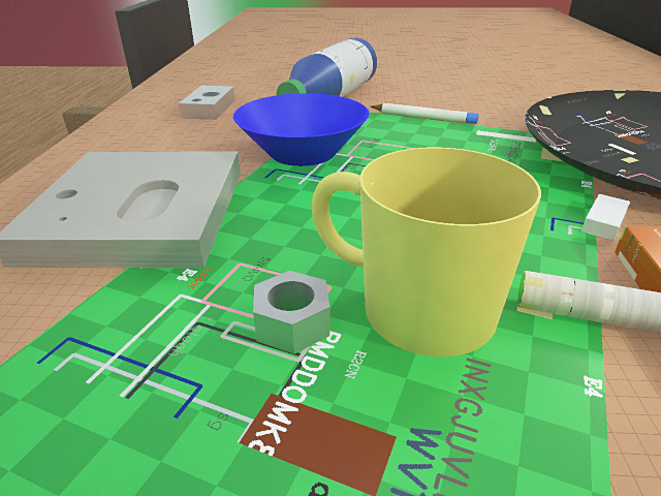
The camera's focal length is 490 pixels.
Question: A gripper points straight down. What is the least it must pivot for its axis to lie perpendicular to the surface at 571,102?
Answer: 38°.

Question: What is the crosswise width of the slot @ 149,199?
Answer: 0.033 metres.

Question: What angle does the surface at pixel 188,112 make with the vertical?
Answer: 0°.

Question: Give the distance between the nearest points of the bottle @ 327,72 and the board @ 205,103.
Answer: 0.072 metres.

